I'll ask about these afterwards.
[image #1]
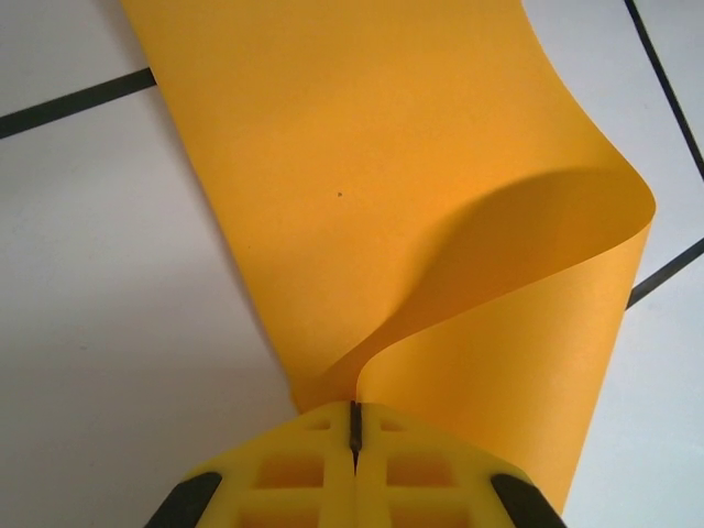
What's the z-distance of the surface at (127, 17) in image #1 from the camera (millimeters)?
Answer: Maybe 89 millimetres.
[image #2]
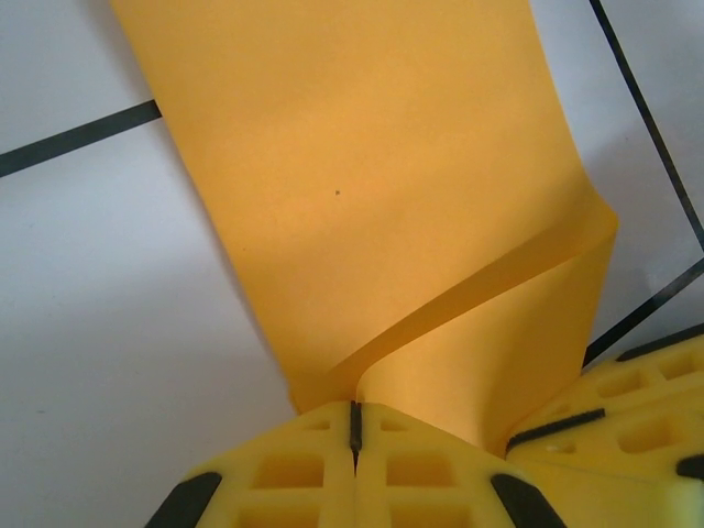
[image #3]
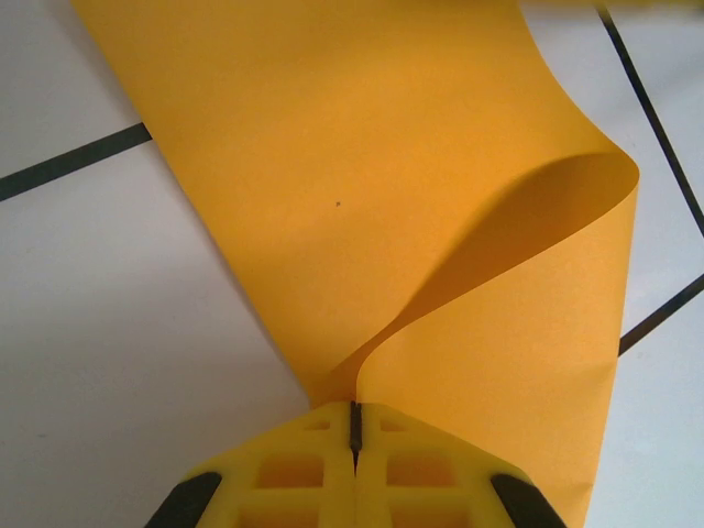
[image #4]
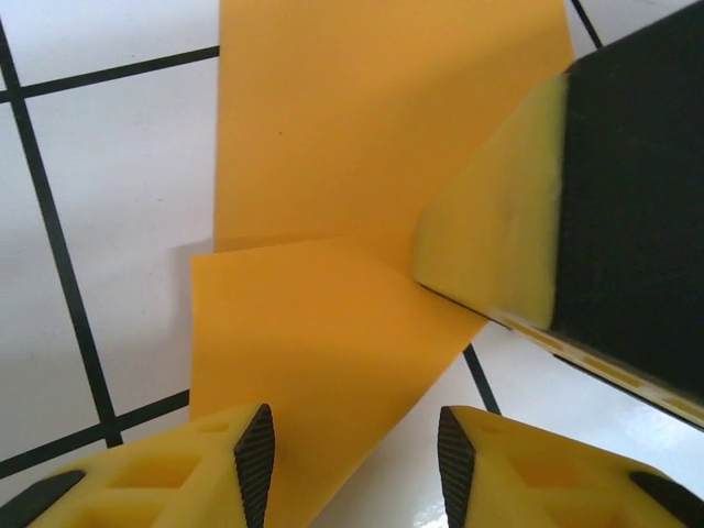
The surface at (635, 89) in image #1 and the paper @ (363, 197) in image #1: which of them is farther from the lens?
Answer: It's the surface at (635, 89) in image #1.
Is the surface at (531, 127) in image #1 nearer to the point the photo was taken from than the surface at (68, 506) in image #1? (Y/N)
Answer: N
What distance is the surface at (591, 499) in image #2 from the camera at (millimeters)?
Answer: Approximately 75 millimetres.
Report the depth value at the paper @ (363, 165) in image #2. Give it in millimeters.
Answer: Roughly 99 millimetres from the viewpoint.
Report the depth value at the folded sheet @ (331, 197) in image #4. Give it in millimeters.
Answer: Looks like 136 millimetres.
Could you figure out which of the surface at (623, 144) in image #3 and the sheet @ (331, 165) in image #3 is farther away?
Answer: The farther one is the surface at (623, 144) in image #3.
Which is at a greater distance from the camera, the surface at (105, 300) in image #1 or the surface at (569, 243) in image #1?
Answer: That would be the surface at (569, 243) in image #1.
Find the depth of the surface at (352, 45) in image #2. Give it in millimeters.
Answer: Approximately 100 millimetres.
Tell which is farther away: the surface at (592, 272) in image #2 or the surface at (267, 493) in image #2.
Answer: The surface at (592, 272) in image #2 is further away.
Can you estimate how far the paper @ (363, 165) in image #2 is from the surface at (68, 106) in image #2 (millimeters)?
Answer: Roughly 61 millimetres.
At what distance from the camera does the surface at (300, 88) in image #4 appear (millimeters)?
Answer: 142 millimetres, roughly.
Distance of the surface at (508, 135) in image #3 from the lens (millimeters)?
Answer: Close to 105 millimetres.
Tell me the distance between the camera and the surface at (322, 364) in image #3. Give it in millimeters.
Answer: Estimated at 93 millimetres.
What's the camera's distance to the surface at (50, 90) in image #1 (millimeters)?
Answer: Somewhere near 84 millimetres.
